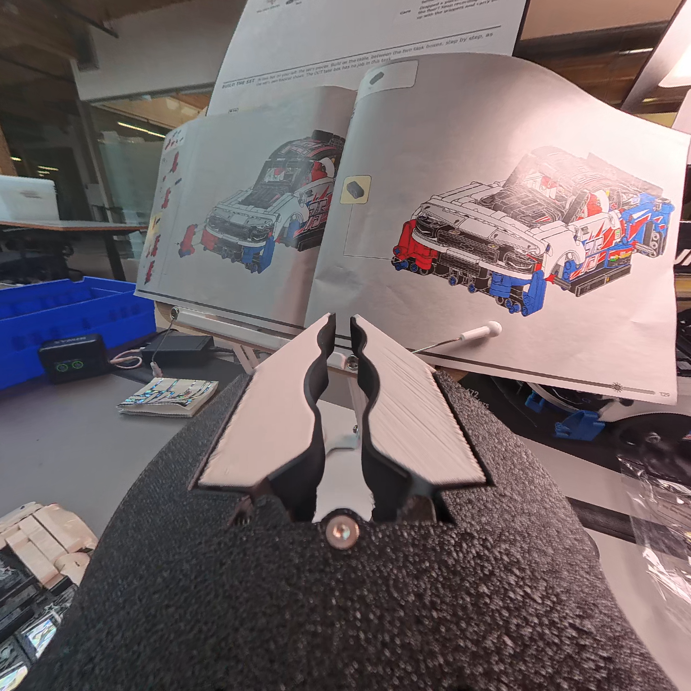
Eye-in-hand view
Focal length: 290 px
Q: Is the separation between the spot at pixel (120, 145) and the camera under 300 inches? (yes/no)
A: yes
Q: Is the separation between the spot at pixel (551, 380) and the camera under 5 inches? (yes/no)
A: no
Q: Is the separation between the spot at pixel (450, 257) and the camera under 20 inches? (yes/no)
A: yes
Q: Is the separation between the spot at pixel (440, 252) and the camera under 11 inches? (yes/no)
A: yes
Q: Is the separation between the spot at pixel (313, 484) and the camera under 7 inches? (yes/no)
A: yes
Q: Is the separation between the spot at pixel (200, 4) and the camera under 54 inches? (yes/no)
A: no
